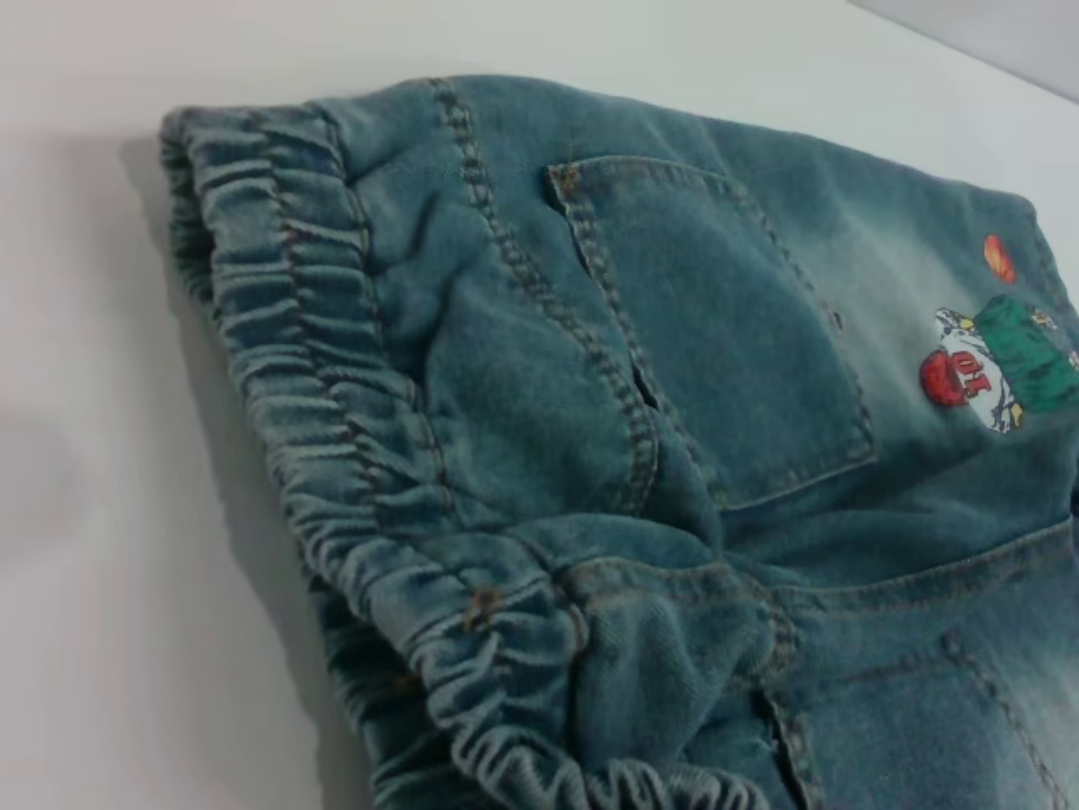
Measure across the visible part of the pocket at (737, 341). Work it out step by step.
Physical span ≈ 12.2 cm
Endpoints: (649, 158), (806, 485)
Span in the image = √((806 - 649)² + (485 - 158)²) = 363 px
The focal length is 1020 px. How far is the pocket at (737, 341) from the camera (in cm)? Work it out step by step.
Distance from the camera = focal length · physical span / span in the image = 1020 · 12.2 / 363 = 34.3 cm
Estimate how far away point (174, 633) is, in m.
0.210
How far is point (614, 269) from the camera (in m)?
0.323
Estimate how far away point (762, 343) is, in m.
0.350
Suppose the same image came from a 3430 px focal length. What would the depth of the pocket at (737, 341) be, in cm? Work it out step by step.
Distance from the camera = focal length · physical span / span in the image = 3430 · 12.2 / 363 = 115.3 cm
